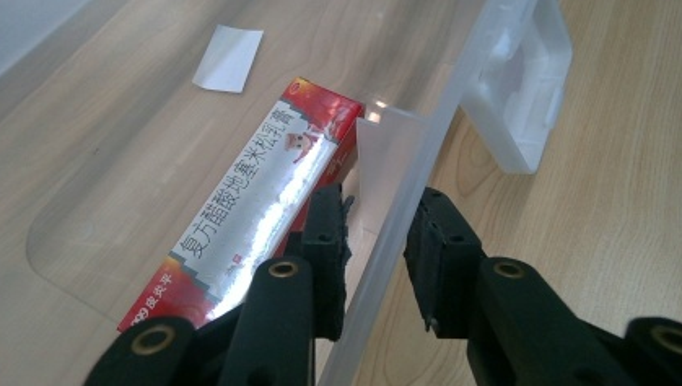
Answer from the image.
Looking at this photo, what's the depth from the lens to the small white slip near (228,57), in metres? roughly 0.234m
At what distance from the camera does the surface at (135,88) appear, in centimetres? roughly 22.6cm
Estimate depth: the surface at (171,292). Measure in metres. roughly 0.142m
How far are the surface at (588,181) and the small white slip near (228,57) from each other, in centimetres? roughly 22.9cm
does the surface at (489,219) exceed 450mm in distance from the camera no
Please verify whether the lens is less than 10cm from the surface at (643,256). no
